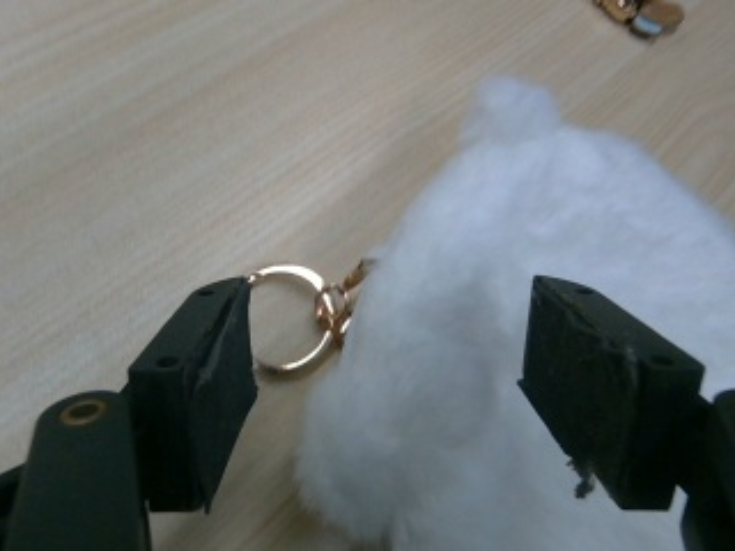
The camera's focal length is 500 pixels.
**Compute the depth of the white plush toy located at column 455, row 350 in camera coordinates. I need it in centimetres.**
13.1 centimetres

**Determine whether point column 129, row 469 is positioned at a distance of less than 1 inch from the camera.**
nope

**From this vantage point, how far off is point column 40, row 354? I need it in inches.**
4.6 inches

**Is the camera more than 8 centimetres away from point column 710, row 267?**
yep

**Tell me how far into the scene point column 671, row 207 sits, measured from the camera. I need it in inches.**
6.5 inches

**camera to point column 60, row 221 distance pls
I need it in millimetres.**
127 millimetres

